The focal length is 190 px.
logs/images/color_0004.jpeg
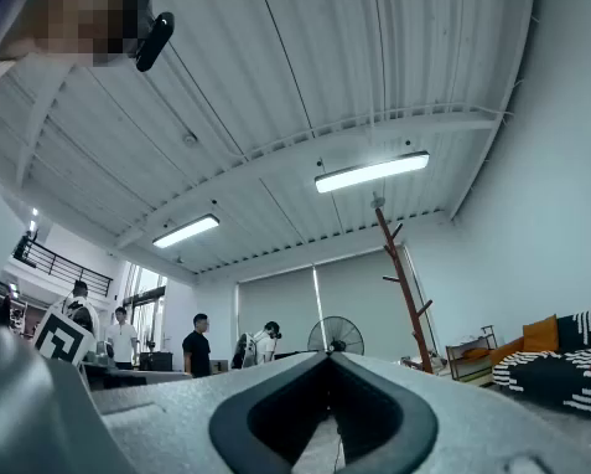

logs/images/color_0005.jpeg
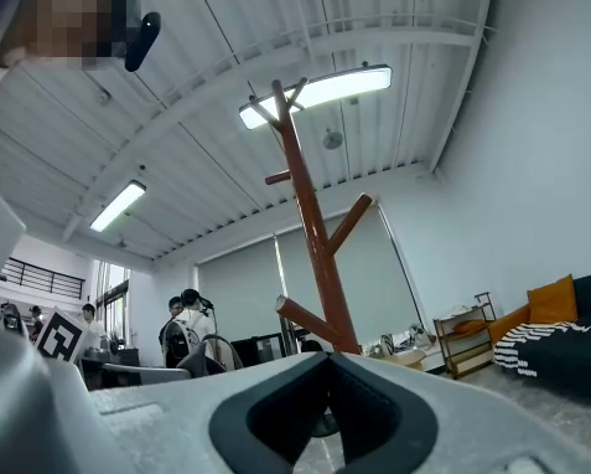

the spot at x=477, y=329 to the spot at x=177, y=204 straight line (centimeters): 405
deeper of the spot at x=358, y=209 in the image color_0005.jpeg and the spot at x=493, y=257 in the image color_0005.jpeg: spot at x=493, y=257 in the image color_0005.jpeg
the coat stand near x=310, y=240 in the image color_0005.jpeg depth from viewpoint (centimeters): 27
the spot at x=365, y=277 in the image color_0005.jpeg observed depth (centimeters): 240
